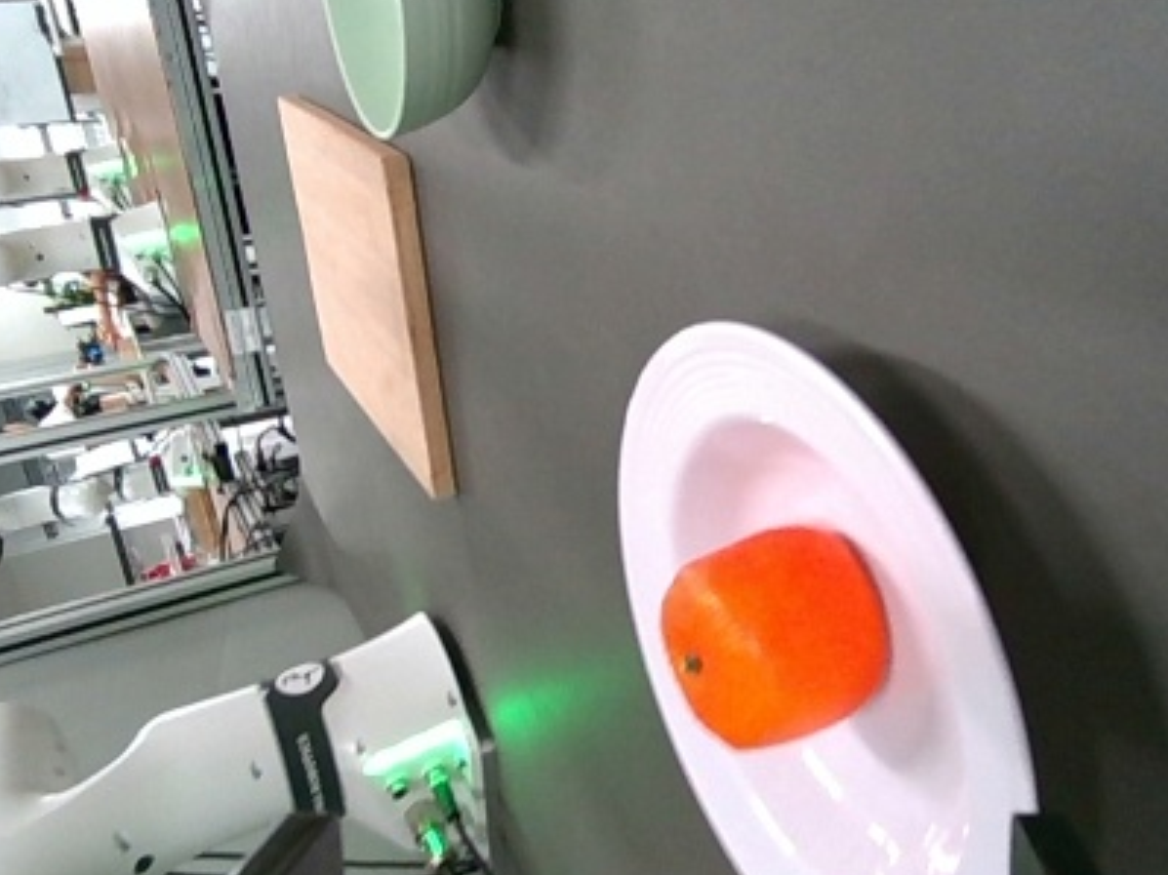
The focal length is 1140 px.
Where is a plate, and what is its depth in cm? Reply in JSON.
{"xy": [859, 829], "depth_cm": 36.2}
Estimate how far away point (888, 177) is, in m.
0.297
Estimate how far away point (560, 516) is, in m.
0.600
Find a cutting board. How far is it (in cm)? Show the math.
Position in the image: (352, 182)
Endpoints: (342, 122), (405, 465)
Span in the image = √((405 − 342)² + (465 − 122)²) = 349 px
Actual span ≈ 24.1 cm
Depth = focal length × actual span / span in the image = 1140 × 24.1 / 349 = 78.7 cm
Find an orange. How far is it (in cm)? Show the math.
Position in the image: (774, 624)
Endpoints: (677, 678), (876, 593)
Span in the image = √((876 − 677)² + (678 − 593)²) = 216 px
Actual span ≈ 6.6 cm
Depth = focal length × actual span / span in the image = 1140 × 6.6 / 216 = 34.8 cm
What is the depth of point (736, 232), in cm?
37.2
